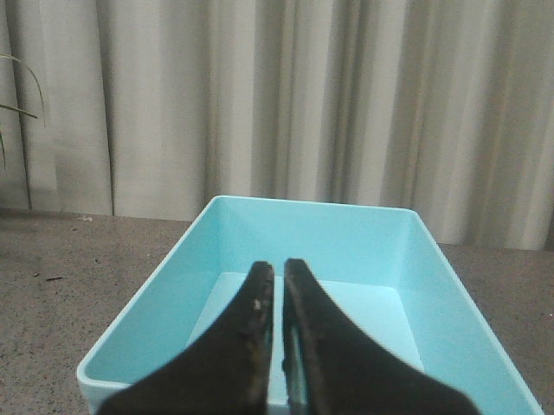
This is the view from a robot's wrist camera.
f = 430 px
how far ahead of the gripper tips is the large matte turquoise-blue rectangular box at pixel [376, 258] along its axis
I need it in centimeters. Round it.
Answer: 36 cm.
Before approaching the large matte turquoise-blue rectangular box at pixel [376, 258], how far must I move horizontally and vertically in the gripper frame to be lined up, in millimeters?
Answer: Right by 125 mm, down by 189 mm.
